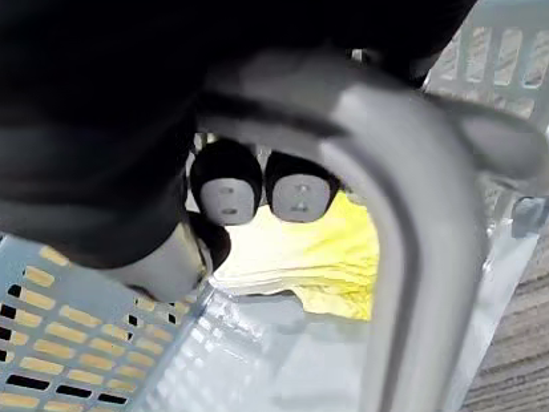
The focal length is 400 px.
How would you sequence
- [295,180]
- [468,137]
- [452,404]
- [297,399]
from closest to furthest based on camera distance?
[468,137], [295,180], [452,404], [297,399]

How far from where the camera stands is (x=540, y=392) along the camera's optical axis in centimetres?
56.7

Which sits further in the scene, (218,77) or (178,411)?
(178,411)

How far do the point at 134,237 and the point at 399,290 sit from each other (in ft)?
0.16

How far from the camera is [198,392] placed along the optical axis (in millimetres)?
337

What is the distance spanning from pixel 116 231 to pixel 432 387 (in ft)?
0.21

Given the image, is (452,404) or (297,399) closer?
(452,404)

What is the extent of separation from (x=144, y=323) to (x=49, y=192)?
30.8 cm

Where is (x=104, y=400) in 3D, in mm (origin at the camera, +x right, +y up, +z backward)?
(-151, -174, -333)

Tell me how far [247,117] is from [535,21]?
213 millimetres

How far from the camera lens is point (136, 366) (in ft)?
1.11

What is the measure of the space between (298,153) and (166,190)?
0.082 ft

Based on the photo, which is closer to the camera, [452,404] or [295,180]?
[295,180]

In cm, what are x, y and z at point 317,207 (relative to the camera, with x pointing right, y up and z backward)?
(1.1, -0.1, -10.9)

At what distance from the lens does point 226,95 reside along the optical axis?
0.07m

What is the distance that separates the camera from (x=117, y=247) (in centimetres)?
7.6

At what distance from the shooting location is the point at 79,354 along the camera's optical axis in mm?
300

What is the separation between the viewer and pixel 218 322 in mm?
363

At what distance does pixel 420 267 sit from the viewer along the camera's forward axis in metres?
0.06

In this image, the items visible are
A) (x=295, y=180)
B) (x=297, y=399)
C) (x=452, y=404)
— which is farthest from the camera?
(x=297, y=399)

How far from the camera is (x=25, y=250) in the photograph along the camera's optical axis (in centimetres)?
24.7

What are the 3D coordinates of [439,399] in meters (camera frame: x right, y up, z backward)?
(0.029, -0.035, -0.073)

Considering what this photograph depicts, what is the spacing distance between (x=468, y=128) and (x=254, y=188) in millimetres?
50
